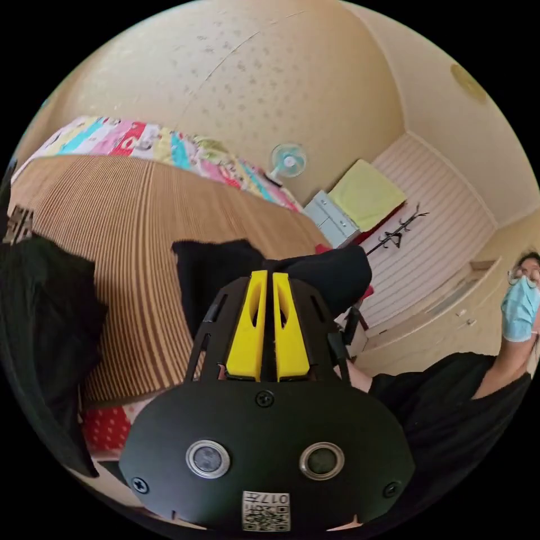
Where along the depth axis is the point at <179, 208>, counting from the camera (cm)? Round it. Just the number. 56
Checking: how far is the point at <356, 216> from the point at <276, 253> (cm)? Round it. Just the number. 261
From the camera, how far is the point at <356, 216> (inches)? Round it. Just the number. 105
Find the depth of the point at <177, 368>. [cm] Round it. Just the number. 27
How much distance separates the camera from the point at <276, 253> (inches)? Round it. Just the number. 34
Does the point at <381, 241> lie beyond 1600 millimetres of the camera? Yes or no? yes
